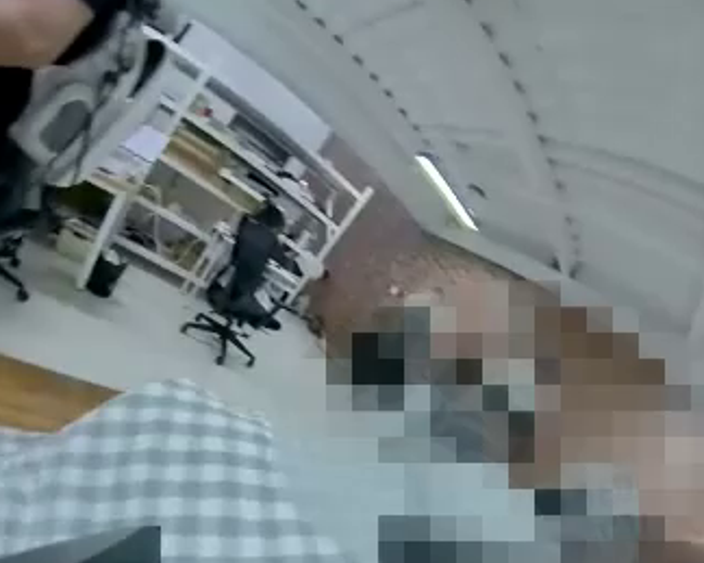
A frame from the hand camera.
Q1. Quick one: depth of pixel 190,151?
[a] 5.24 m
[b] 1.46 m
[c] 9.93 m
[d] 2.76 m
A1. d

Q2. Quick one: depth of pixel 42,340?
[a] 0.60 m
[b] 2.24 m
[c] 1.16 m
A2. c

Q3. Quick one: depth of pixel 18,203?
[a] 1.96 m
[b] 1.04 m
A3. b

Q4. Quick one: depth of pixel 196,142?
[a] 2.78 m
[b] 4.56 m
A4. a

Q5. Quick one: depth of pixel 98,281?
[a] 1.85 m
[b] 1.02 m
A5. a

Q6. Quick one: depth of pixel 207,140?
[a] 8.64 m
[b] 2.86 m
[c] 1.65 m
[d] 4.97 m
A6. b

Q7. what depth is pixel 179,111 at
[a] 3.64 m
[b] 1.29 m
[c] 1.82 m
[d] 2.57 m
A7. d

